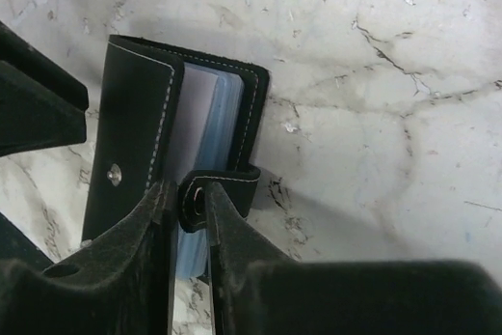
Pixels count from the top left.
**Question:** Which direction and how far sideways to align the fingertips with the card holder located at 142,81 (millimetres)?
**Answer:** Approximately 19 millimetres left.

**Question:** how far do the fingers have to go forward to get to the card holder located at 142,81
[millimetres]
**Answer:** The card holder located at 142,81: 39 millimetres.

